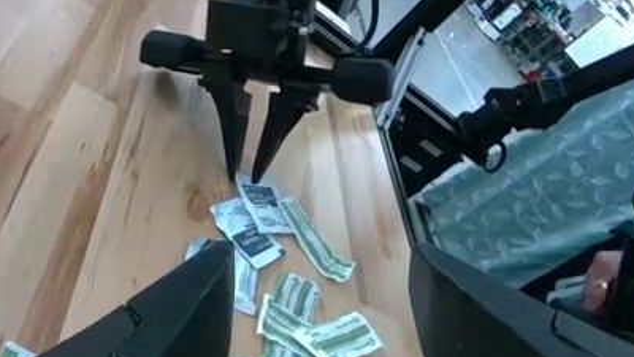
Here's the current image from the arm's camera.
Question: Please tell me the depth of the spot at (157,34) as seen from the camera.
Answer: 384 mm

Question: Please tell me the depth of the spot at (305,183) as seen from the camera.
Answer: 478 mm

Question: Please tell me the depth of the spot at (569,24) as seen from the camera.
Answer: 4478 mm

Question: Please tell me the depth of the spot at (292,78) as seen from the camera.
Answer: 381 mm

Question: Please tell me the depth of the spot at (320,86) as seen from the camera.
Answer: 382 mm

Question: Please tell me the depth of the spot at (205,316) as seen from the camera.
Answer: 78 mm

